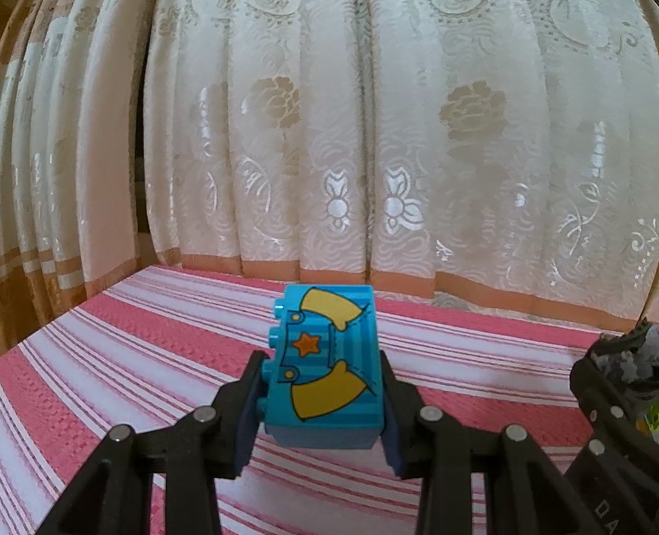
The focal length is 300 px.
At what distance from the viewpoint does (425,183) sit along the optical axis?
1.051ft

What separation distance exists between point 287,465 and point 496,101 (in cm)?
41.6

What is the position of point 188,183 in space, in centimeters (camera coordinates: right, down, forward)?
(-21.1, -13.1, 39.6)

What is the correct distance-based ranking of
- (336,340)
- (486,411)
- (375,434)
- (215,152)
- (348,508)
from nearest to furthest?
(375,434) < (336,340) < (348,508) < (486,411) < (215,152)

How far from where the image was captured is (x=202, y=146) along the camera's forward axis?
371 millimetres

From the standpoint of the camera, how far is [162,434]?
0.215ft

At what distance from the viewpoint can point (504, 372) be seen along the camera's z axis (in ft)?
0.822

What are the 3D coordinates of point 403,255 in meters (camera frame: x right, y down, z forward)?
(0.093, -0.015, 0.365)

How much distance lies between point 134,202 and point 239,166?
24.9 centimetres

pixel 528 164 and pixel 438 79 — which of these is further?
pixel 438 79

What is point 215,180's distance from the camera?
391 millimetres

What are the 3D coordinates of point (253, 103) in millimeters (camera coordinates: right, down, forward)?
(-100, -224, 342)

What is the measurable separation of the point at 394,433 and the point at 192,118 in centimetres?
44.6

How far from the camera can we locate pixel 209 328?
303 millimetres

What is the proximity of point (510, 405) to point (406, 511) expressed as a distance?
145 mm

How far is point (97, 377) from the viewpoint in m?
0.200

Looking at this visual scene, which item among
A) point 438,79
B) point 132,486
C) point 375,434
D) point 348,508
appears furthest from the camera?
point 438,79

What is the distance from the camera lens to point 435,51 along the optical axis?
294 mm

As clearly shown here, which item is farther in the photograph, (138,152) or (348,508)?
(138,152)

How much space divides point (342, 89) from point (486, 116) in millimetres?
177

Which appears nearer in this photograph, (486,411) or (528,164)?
(486,411)

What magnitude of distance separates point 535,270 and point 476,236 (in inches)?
3.98

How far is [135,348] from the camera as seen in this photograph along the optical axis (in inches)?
9.92
